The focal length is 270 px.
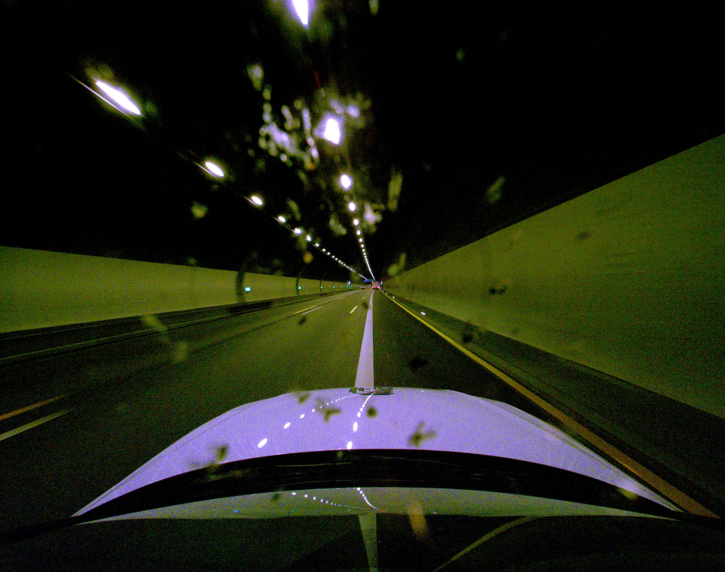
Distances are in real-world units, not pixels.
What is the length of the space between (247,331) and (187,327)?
3.15 meters

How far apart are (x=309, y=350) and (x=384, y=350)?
1.79m

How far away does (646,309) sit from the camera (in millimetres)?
3838

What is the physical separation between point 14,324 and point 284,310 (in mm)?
10604

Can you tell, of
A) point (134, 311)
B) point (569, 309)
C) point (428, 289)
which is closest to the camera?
point (569, 309)

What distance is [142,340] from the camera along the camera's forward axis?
797 centimetres

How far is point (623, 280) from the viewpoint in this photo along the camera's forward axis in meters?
4.21

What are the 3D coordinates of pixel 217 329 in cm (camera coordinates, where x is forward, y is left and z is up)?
(978, 542, -160)

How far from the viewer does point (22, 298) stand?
1001 centimetres

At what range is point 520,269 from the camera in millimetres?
7156

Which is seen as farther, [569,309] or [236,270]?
[236,270]

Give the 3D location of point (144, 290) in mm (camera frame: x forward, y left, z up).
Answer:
(15353, 12619, -329)

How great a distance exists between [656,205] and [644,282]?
104 cm

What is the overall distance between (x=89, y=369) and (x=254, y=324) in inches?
238

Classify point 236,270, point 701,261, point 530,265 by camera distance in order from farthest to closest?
point 236,270 → point 530,265 → point 701,261

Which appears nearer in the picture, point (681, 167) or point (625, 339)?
point (681, 167)

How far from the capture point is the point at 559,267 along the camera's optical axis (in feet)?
18.5

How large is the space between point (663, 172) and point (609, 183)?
744 millimetres

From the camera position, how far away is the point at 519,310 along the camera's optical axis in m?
7.06

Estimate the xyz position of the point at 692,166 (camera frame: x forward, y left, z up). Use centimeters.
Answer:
(319, -383, 137)

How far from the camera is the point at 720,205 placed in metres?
3.02

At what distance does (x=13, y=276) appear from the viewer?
31.9 ft
